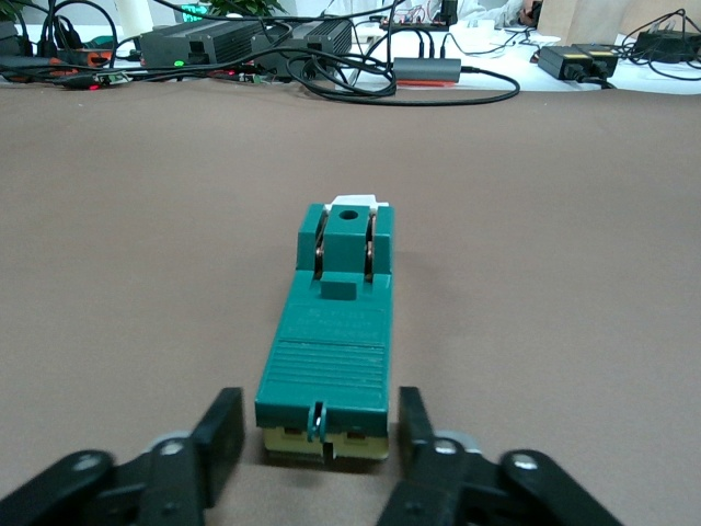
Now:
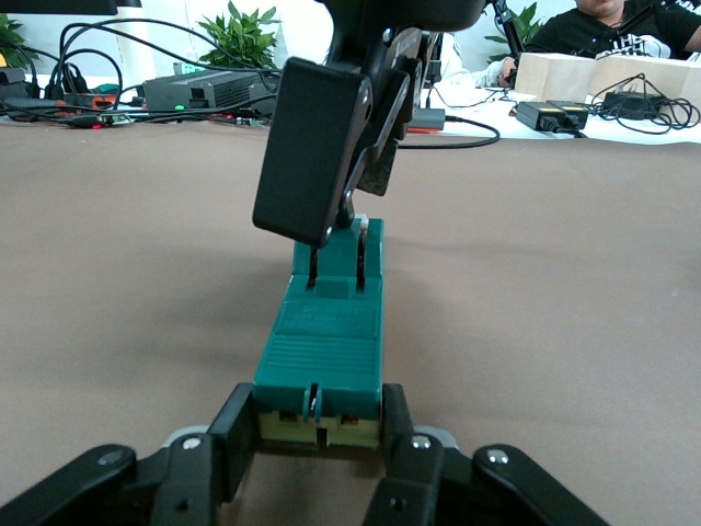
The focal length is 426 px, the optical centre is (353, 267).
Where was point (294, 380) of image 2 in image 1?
[297, 398]
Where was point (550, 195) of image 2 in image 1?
[573, 160]
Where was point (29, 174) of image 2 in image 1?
[25, 146]
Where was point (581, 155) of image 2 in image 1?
[608, 109]
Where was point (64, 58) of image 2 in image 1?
[53, 10]
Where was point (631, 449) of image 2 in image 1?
[655, 464]
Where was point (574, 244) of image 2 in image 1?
[598, 219]
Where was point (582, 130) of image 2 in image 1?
[610, 79]
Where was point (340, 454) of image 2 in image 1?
[346, 467]
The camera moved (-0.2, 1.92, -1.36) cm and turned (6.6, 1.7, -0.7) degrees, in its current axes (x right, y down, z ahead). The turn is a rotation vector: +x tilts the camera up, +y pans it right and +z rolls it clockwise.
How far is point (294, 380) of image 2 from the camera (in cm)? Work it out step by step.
In image 1: (297, 398)
Lens distortion: small
With the camera's turn undone = (297, 398) rotated by (-6.6, -1.7, 0.7) degrees = (279, 454)
Shift in y = 454 - 380 = 74 px
Pixels from centre = 454 - 267 = 187 px
Depth = (focal length × move down - pixels from centre × move ahead) / shift = (426 × 1.92 - 187 × (-1.36)) / 74 = (817.92 - (-254.32)) / 74 = 1072.24 / 74 = 14.5 cm
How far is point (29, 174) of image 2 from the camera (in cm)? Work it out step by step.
In image 1: (25, 146)
Lens distortion: small
With the camera's turn undone = (25, 146) rotated by (-6.6, -1.7, 0.7) degrees = (15, 191)
Shift in y = 191 - 174 = 17 px
Pixels from centre = 191 - 267 = -76 px
Depth = (focal length × move down - pixels from centre × move ahead) / shift = (426 × 1.92 - (-76) × (-1.36)) / 17 = (817.92 - 103.36) / 17 = 714.56 / 17 = 42.0 cm
